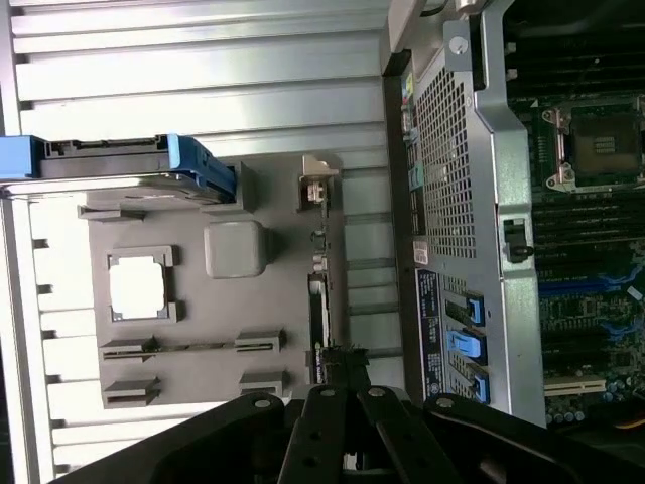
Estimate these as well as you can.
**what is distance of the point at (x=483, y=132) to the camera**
The camera is 18.4 centimeters from the point at (x=483, y=132).

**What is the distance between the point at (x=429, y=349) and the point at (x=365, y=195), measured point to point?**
14.2 centimeters

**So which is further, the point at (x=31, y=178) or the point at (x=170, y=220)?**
The point at (x=170, y=220) is further.

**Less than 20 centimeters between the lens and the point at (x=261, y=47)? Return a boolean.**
False

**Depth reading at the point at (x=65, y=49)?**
The depth is 34.1 centimeters.

